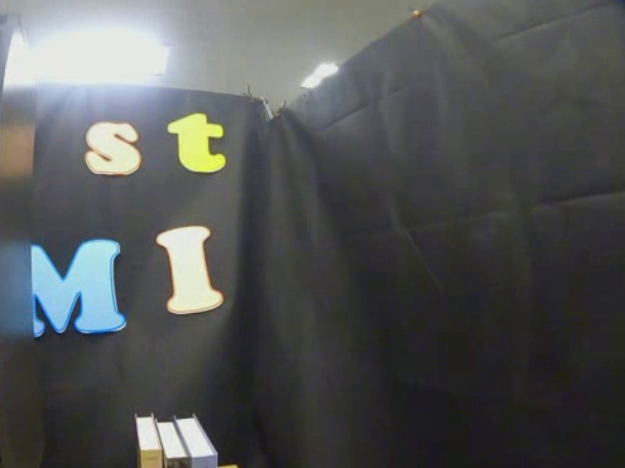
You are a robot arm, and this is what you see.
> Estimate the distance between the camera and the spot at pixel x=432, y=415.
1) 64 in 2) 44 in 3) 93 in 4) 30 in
4
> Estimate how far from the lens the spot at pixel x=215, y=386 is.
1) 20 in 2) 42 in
2
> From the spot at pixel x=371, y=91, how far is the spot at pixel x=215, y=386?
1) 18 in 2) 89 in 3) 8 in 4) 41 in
4
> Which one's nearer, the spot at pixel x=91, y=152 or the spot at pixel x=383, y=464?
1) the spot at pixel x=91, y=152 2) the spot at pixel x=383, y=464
2
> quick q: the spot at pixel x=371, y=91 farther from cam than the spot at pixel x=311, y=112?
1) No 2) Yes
1
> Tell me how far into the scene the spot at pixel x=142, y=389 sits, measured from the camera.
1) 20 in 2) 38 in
2
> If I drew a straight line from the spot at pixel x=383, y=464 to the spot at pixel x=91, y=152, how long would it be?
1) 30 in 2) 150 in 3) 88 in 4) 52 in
4
